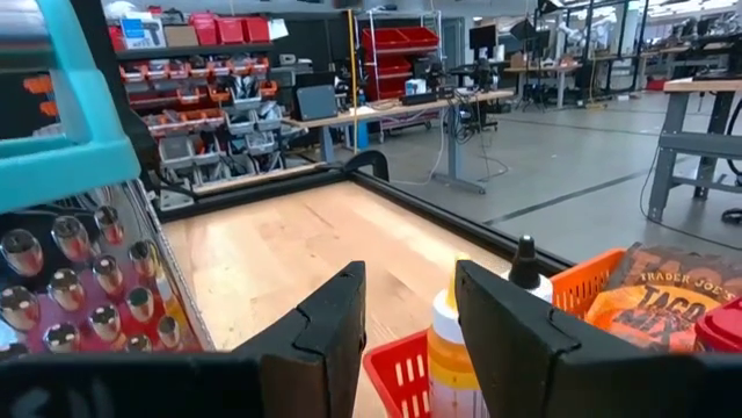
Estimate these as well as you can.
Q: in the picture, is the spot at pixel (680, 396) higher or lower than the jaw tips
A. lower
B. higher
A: A
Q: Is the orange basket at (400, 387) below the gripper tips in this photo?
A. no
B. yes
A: B
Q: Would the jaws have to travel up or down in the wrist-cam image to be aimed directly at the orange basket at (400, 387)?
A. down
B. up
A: A
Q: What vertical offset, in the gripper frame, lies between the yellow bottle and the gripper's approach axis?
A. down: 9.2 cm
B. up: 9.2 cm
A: A
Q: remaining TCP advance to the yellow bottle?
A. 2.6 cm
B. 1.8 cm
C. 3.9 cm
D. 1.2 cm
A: C
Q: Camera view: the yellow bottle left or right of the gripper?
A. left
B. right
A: B
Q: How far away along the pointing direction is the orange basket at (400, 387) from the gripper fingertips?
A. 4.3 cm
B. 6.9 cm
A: B
